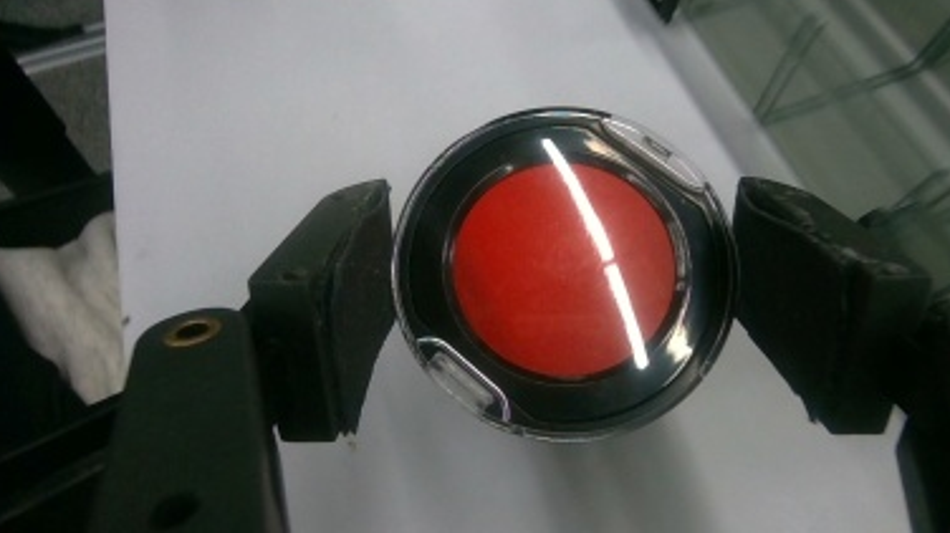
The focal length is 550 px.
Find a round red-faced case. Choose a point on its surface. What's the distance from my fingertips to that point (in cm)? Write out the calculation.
Where the fingertips would meet: pixel (565, 261), depth ≈ 11.2 cm
Round red-faced case: pixel (564, 253), depth ≈ 8.8 cm
Ahead = object depth − fingertip depth = 8.8 − 11.2 = -2.4 cm
Right of the fingertips ≈ -0.2 cm
Down from the fingertips ≈ -0.3 cm
Total distance = √(ahead² + right² + down²) = √((-2.4)² + (-0.2)² + (-0.3)²) = 2.4 cm
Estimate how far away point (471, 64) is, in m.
0.18
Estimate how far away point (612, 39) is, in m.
0.19
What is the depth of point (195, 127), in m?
0.17
